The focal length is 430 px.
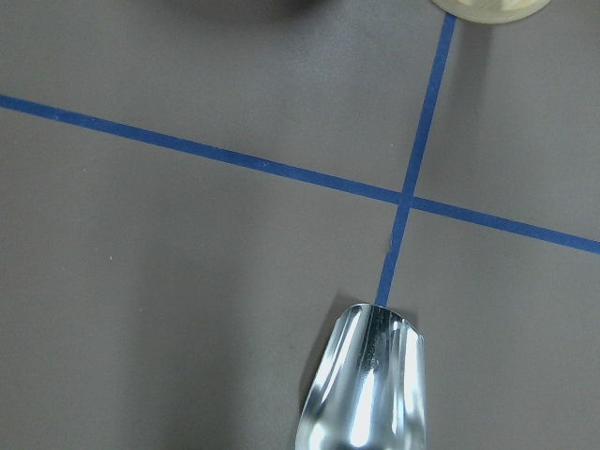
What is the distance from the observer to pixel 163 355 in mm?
347

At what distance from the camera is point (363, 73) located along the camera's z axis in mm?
354

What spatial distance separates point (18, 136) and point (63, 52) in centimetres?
7.6

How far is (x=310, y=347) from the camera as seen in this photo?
0.351m

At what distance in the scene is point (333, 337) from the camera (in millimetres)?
340

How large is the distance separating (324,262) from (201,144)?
0.453ft

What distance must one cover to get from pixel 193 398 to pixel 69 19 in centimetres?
31.9

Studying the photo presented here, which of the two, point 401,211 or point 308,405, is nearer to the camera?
point 308,405

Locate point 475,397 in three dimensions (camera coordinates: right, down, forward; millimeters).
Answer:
(144, 143, 357)

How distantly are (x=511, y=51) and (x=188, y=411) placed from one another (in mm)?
396

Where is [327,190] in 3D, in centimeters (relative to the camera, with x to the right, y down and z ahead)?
(2.1, -2.7, 35.3)

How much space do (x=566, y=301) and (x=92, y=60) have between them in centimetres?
43.4

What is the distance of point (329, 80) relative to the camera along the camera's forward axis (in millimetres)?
353

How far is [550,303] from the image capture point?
0.359 metres

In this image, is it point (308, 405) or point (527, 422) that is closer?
point (308, 405)

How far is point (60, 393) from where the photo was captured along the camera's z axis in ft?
1.124

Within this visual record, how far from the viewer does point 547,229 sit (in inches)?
14.15

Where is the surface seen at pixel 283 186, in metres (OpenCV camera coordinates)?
(-0.014, -0.030, 0.351)

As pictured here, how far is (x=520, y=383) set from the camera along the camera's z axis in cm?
35.8

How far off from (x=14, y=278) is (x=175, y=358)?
14.2cm
